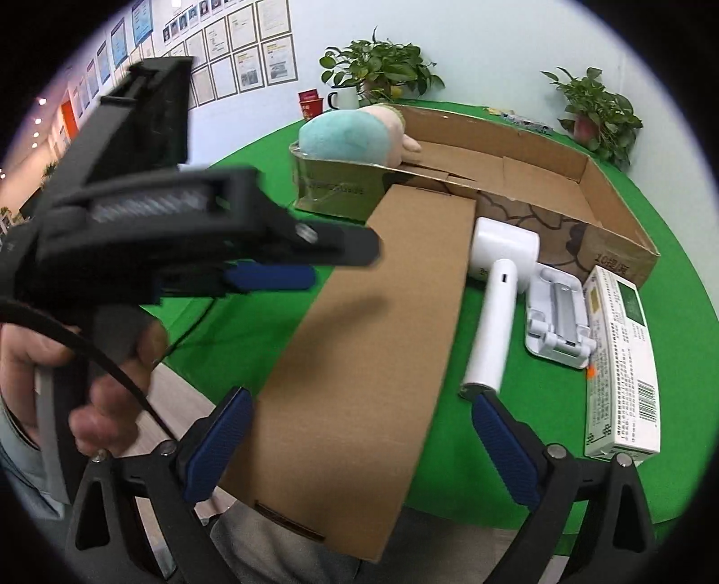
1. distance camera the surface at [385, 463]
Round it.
4 inches
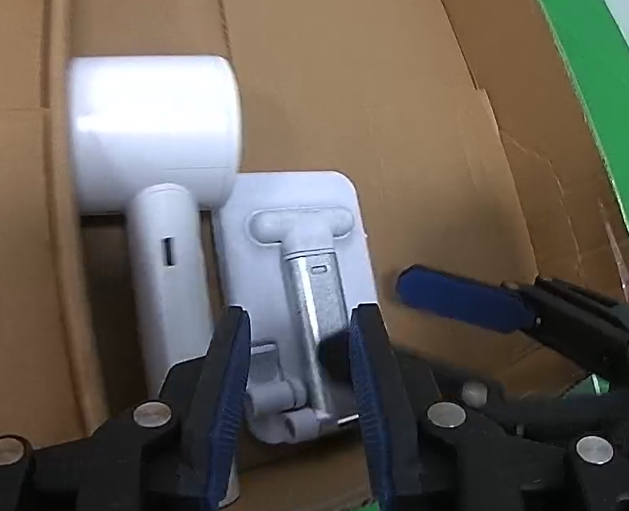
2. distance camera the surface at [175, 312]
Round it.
6 inches
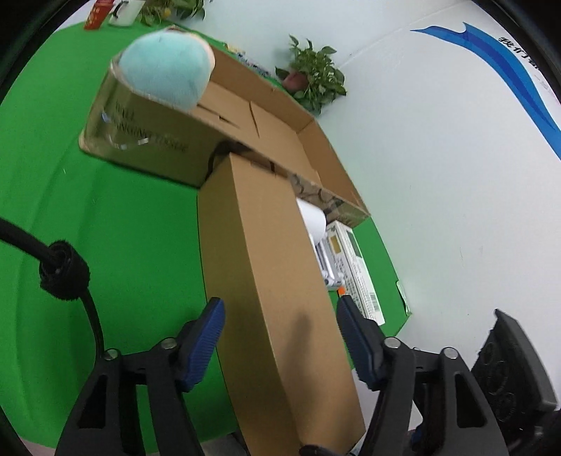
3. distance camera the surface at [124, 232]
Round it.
6 inches
